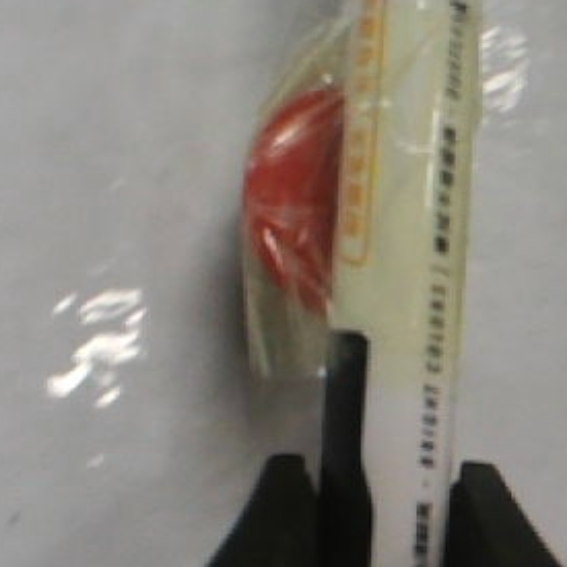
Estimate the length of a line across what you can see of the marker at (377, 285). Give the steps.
Real span ≈ 1.4 cm
Edge pixels: (332, 282), (460, 292)
Span in the image = √((460 − 332)² + (292 − 282)²) = 128 px
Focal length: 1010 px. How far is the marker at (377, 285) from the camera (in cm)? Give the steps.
Distance = focal length × real span / span in the image = 1010 × 1.4 / 128 = 11.0 cm
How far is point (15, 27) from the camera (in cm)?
13.3
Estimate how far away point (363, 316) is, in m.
0.11
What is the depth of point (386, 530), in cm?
10.5
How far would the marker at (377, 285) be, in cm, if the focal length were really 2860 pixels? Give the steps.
Distance = focal length × real span / span in the image = 2860 × 1.4 / 128 = 31.3 cm
